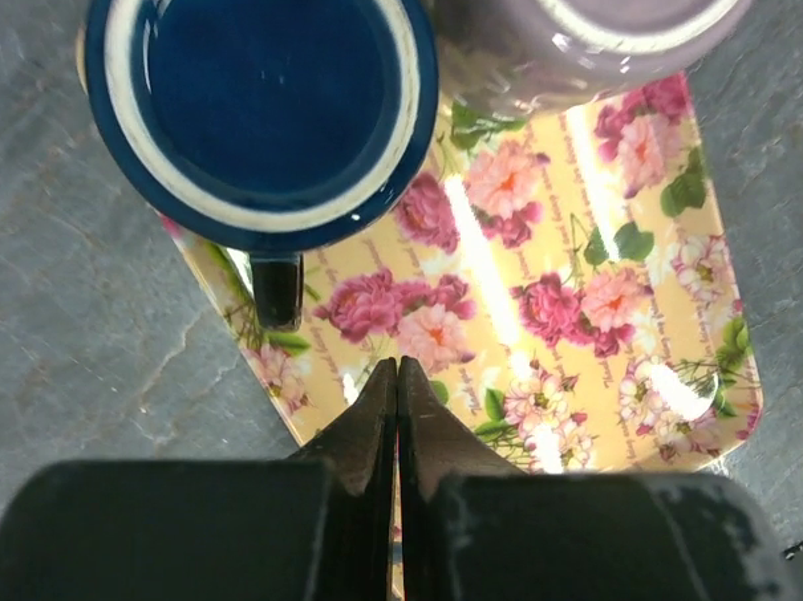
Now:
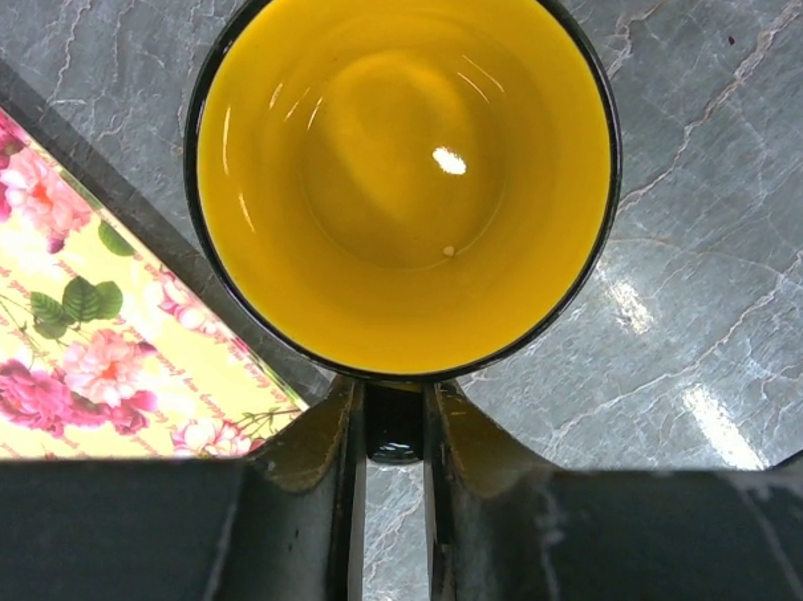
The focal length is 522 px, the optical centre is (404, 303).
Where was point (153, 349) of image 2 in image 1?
[651, 293]
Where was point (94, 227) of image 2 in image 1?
[661, 188]
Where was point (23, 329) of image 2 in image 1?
[576, 250]
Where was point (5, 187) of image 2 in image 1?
[621, 138]
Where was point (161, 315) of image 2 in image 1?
[669, 268]
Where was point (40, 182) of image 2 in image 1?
[644, 142]
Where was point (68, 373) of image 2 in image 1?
[587, 295]
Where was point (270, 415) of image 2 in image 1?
[696, 365]
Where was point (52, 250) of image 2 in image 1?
[626, 195]
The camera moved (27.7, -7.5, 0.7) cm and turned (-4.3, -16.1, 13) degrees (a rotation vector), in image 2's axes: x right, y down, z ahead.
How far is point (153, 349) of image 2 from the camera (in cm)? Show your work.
Same point in image 1: (651, 293)
Lens distortion: small
With the camera's turn undone = (651, 293) rotated by (4.3, 16.1, -13) degrees = (851, 161)
Disparity in x = 851 − 153 = 698 px
Pixels from centre = 851 − 404 = 447 px
Depth = (focal length × move right − pixels from centre × move ahead) / disparity = (522 × 27.7 − 447 × 0.7) / 698 = (14459.4 − 312.9) / 698 = 14146.5 / 698 = 20.3 cm
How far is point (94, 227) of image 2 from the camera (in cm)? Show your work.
Same point in image 1: (661, 188)
Lens distortion: small
With the camera's turn undone = (661, 188) rotated by (4.3, 16.1, -13) degrees = (840, 30)
Disparity in x = 840 − 94 = 746 px
Pixels from centre = 840 − 404 = 436 px
Depth = (focal length × move right − pixels from centre × move ahead) / disparity = (522 × 27.7 − 436 × 0.7) / 746 = (14459.4 − 305.2) / 746 = 14154.2 / 746 = 19.0 cm
